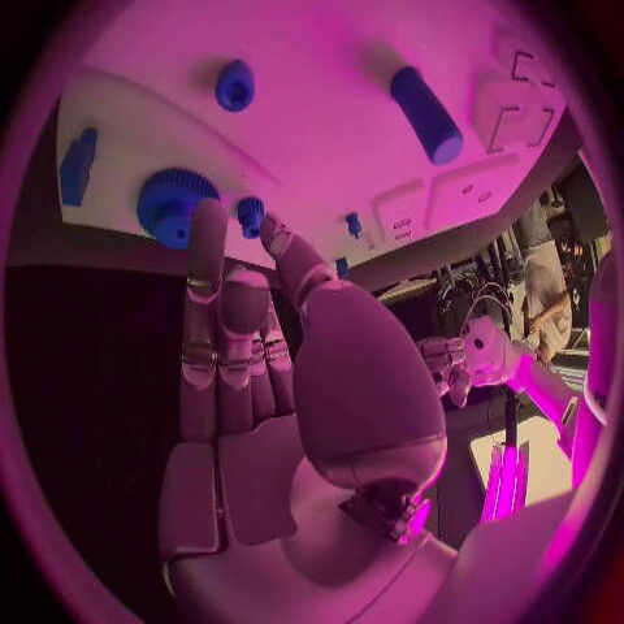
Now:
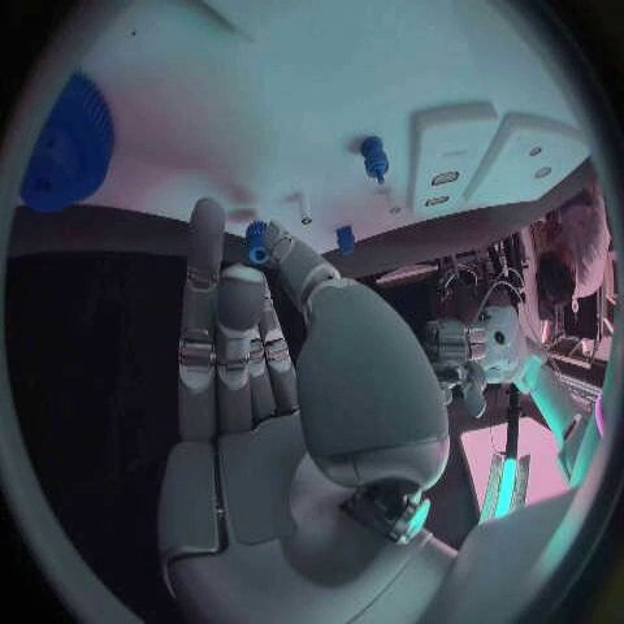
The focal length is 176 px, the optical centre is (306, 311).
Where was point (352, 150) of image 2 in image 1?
[339, 221]
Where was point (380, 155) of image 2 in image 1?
[357, 222]
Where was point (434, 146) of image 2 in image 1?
[388, 211]
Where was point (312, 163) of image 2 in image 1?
[319, 229]
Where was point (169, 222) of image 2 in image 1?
[228, 260]
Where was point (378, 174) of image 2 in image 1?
[355, 233]
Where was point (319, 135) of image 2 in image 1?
[322, 218]
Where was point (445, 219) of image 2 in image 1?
[418, 243]
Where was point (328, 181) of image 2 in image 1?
[328, 236]
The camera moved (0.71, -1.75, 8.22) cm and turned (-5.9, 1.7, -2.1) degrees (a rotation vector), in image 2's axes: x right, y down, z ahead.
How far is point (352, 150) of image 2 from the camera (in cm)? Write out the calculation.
Same point in image 1: (339, 221)
Lens distortion: too large to triangulate
Estimated depth ≈ 8.3 cm
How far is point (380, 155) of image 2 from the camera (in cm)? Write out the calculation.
Same point in image 1: (357, 222)
Lens distortion: too large to triangulate
Estimated depth ≈ 7.6 cm
